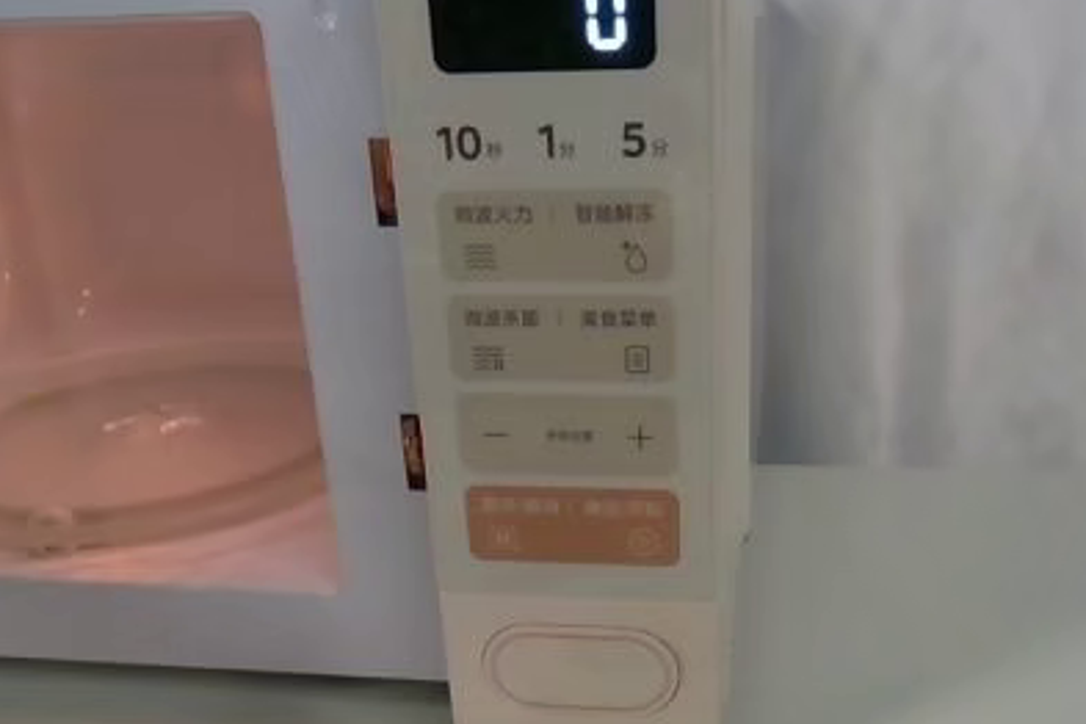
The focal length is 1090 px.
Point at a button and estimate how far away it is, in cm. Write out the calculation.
Location: (595, 670)
Edges: (484, 665), (677, 672)
Size in the image = sqrt((677 - 484)^2 + (672 - 665)^2) = 193 px
True size: about 5.7 cm
Distance = focal length * true size / size in the image = 1090 * 5.7 / 193 = 32.2 cm
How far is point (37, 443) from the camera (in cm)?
45.9
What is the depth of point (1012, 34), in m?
0.545
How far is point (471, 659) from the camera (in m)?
0.318
